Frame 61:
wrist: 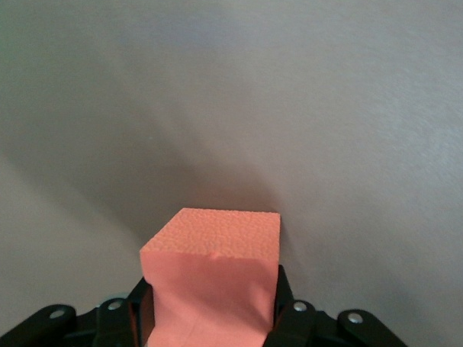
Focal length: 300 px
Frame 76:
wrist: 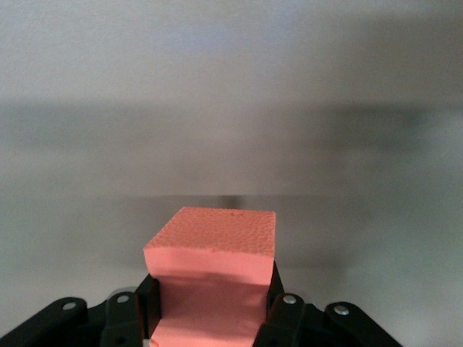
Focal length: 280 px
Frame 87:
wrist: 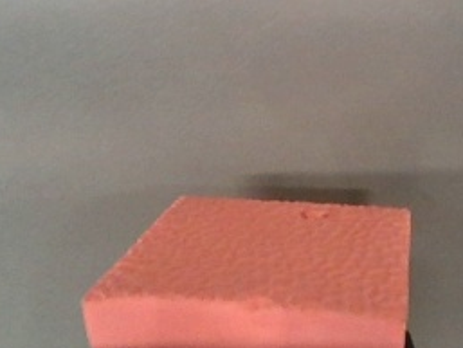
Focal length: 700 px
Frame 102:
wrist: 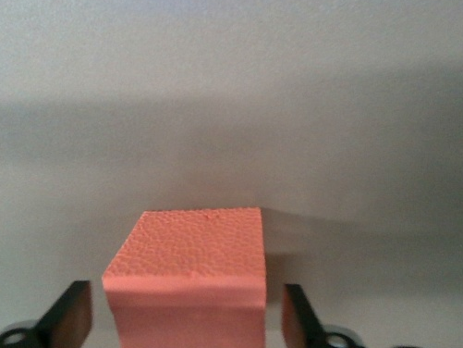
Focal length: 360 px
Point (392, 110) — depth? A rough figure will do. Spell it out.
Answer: Sixteen centimetres
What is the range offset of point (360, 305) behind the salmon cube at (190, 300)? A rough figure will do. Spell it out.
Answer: Seven centimetres
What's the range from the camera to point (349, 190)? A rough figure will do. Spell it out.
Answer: Seventeen centimetres
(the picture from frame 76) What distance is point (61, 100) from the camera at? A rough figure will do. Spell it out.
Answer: Eighteen centimetres
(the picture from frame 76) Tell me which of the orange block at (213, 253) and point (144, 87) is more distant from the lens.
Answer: Point (144, 87)
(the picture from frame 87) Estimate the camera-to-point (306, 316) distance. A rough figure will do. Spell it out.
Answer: Twelve centimetres
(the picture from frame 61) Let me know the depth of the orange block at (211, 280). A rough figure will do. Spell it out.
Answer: Twelve centimetres
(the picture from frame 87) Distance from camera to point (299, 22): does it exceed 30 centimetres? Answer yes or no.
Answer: No
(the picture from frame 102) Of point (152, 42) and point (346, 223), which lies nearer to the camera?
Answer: Point (152, 42)
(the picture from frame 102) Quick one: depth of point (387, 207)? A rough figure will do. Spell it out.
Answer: Seventeen centimetres
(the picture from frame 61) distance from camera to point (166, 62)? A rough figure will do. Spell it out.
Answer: Sixteen centimetres
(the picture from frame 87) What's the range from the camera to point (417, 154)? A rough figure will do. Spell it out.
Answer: Nineteen centimetres
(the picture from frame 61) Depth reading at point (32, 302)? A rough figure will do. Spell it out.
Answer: Twenty-three centimetres
